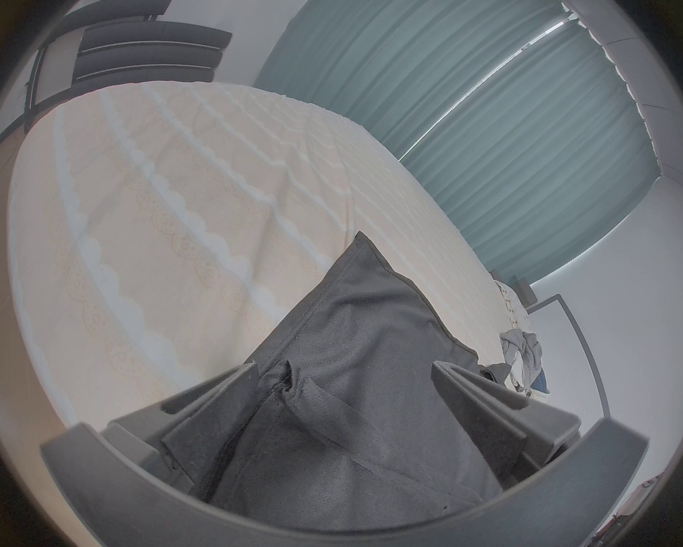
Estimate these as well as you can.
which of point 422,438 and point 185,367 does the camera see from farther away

point 422,438

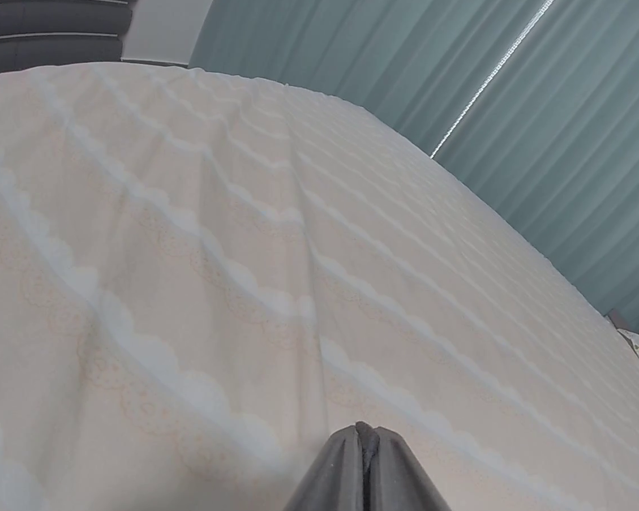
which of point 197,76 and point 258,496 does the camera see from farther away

point 197,76

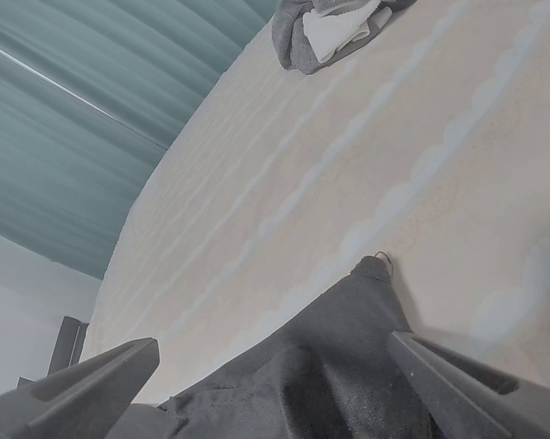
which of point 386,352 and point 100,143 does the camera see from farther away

point 100,143

